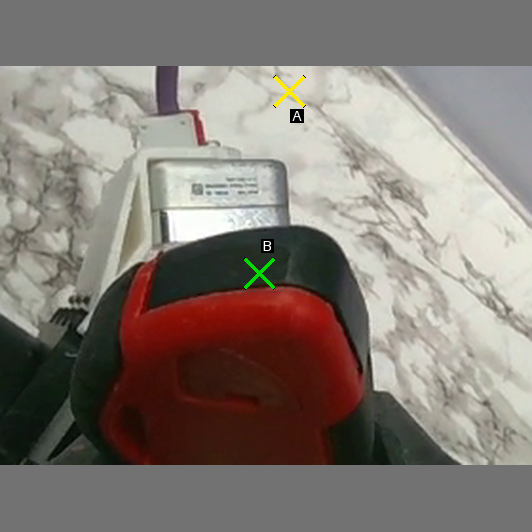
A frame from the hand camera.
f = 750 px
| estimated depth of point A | 614 mm |
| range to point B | 77 mm |
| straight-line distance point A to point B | 555 mm |
